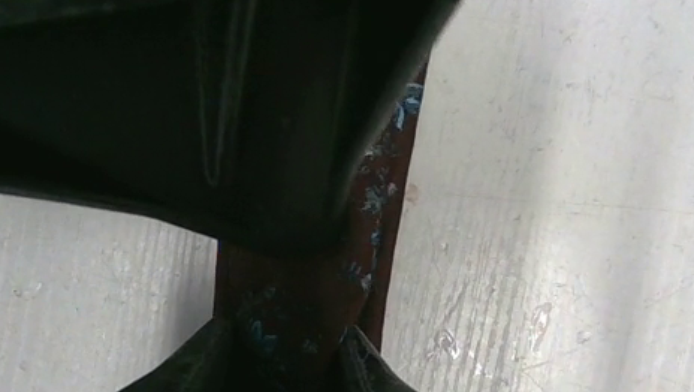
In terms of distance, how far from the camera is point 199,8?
76 mm

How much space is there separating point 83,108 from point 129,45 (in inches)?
0.43

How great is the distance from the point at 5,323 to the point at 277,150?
9.3 cm

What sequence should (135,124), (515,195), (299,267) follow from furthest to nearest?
(515,195) → (299,267) → (135,124)

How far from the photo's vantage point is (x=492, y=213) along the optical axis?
0.519ft

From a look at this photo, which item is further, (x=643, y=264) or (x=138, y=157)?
(x=643, y=264)

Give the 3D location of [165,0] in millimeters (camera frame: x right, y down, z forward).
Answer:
(-17, -18, 62)

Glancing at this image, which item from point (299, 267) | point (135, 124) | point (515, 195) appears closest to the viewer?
point (135, 124)

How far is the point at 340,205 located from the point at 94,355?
2.96 inches

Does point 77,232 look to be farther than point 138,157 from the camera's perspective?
Yes

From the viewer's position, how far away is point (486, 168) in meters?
0.159

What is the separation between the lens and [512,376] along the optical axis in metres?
0.155

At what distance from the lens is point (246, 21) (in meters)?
0.078

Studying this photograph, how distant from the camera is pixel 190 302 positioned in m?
0.151

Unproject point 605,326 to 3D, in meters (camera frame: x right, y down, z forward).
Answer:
(0.062, 0.032, 0.158)

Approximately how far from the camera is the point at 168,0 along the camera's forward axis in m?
0.062

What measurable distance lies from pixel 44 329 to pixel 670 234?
0.153 meters

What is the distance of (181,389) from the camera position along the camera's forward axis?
95 millimetres

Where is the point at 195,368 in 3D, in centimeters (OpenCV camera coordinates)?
(-2.5, 2.9, 10.4)

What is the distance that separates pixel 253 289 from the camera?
13.7 centimetres

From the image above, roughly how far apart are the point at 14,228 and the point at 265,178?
81 mm

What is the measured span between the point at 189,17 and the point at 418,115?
89mm

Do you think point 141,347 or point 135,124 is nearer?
point 135,124
